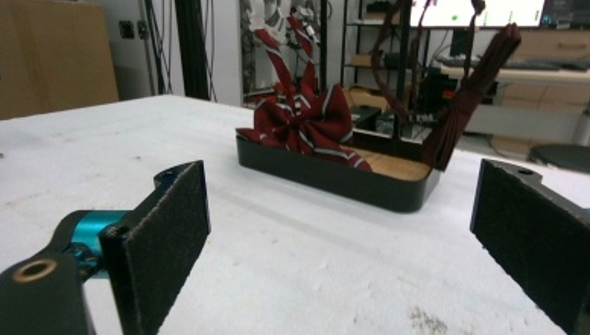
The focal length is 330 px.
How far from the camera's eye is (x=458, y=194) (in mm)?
299

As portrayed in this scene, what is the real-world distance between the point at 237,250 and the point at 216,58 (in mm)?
2368

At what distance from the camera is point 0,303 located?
51 mm

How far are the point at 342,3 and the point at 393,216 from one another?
3.299 metres

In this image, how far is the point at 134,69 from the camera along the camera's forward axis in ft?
6.903

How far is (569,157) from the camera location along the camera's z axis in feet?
3.238

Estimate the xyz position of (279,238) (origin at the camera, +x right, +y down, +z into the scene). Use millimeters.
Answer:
(-11, 50, 236)

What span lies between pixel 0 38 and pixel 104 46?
1.409ft

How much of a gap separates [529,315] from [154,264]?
192mm

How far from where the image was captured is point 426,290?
189mm

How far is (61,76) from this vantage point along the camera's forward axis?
1599 mm

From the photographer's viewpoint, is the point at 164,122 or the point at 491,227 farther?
the point at 164,122

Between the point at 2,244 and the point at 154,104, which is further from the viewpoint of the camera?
the point at 154,104

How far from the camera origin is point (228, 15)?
237.0 cm

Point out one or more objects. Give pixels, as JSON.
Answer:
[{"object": "wooden-looking tray floor", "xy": [390, 166]}]

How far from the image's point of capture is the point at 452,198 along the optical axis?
0.290 meters

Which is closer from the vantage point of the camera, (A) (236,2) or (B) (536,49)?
(B) (536,49)

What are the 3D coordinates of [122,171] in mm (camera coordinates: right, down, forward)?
(-174, 4, 338)
